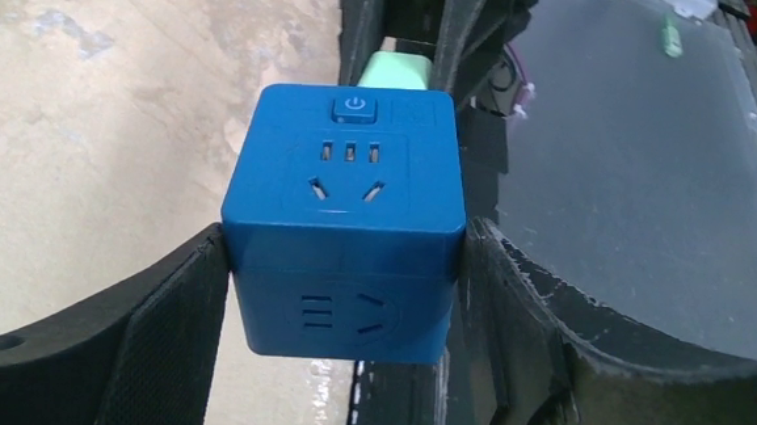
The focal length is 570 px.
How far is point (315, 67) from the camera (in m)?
0.514
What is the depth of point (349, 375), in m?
0.384
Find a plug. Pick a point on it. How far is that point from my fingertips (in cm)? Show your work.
Where the fingertips would meet: at (353, 228), depth: about 14.8 cm
Plug: at (341, 209), depth: about 13.2 cm
Ahead = object depth - fingertip depth = 13.2 - 14.8 = -1.6 cm
Right of the fingertips: about -0.2 cm
Down from the fingertips: about -0.7 cm
Total distance = sqrt(ahead^2 + right^2 + down^2) = sqrt((-1.6)^2 + (-0.2)^2 + (-0.7)^2) = 1.8 cm
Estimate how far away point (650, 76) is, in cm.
72.6
